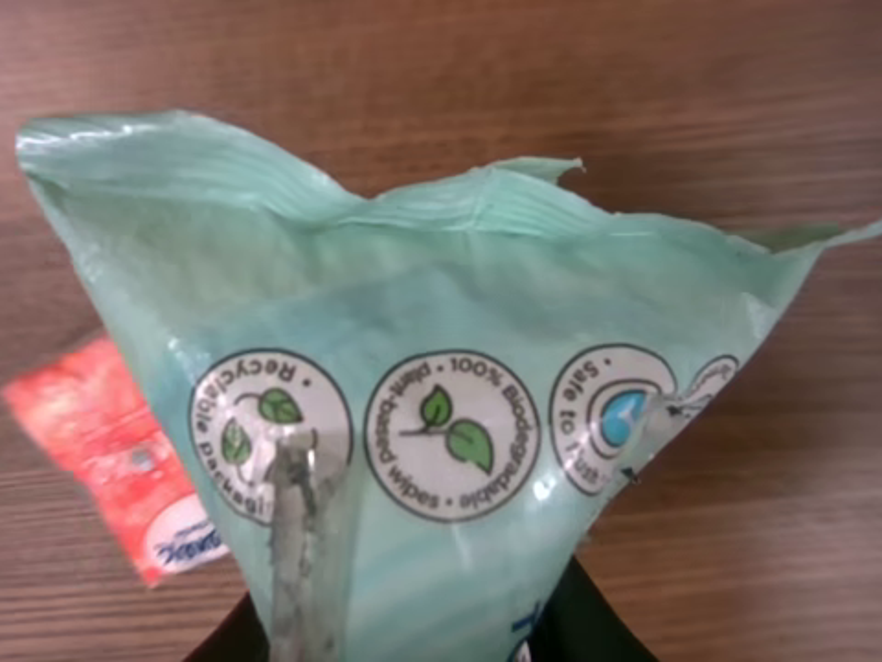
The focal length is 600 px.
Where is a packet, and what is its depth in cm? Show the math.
Location: (78, 403)
Endpoints: (54, 363), (173, 573)
Span in pixels = √((173 − 54)² + (573 − 363)²) = 241 px
True span ≈ 6.7 cm
Distance from the camera = focal length × true span / span in pixels = 600 × 6.7 / 241 = 16.7 cm
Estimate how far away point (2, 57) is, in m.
0.155
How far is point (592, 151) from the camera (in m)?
0.163
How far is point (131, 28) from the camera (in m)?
0.153
